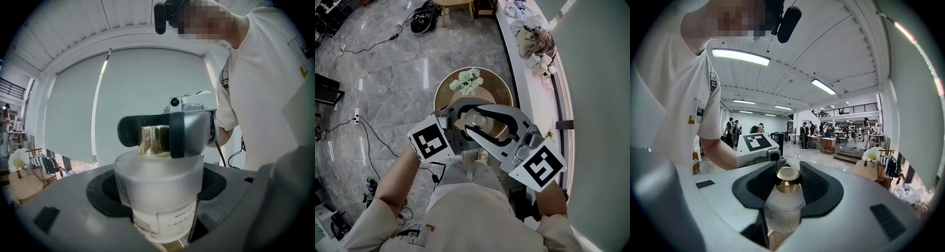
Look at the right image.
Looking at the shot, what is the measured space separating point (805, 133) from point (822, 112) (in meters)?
2.250

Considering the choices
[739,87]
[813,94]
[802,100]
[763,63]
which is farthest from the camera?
[802,100]

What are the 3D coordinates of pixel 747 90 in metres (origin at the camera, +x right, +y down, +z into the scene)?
(-1.931, -1.608, 3.006)

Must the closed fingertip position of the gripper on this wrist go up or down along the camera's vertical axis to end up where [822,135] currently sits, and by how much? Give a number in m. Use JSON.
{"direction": "down", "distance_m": 0.637}

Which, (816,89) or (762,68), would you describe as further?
(816,89)

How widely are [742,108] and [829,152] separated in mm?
6187

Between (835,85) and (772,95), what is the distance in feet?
9.651

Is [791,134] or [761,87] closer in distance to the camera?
[761,87]

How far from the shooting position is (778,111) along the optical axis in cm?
541.3

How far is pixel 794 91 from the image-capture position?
3.275 m

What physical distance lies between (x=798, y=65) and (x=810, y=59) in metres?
0.366

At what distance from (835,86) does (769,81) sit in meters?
2.620

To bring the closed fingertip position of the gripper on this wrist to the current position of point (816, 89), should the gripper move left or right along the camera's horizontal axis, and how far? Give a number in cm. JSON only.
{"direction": "right", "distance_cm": 119.0}

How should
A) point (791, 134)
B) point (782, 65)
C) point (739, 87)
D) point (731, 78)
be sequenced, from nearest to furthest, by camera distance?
1. point (782, 65)
2. point (731, 78)
3. point (739, 87)
4. point (791, 134)

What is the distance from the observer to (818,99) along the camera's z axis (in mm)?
3895

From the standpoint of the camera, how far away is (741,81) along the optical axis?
7.713ft

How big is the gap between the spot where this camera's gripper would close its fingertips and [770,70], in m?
2.542

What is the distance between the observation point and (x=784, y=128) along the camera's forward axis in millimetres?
5546

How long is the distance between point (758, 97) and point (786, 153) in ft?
11.220

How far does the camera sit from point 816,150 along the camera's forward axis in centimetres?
406.3

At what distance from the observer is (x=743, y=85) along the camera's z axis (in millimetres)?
2616

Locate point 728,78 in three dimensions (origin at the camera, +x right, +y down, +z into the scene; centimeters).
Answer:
(-223.0, -172.3, 199.7)

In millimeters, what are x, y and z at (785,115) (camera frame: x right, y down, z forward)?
(-306, -733, 5406)

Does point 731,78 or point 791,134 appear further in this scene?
point 791,134

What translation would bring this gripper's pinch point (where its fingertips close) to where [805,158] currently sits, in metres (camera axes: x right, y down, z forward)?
(0.736, 1.359, 2.887)

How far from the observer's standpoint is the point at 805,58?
1403 millimetres

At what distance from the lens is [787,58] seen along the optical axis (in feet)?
4.739
